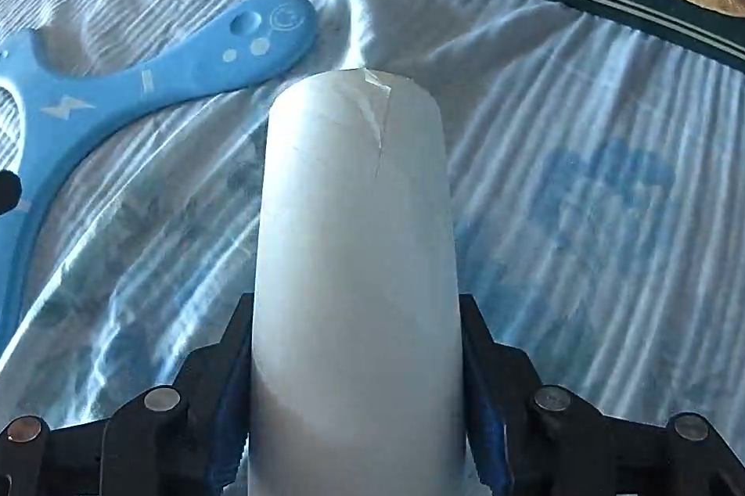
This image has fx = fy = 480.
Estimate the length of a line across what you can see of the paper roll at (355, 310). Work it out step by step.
Actual size ≈ 4.4 cm
Endpoints: (254, 307), (458, 314)
Size in pixels = √((458 − 254)² + (314 − 307)²) = 204 px
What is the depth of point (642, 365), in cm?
14.6
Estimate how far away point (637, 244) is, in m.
0.167
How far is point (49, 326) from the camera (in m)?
0.173
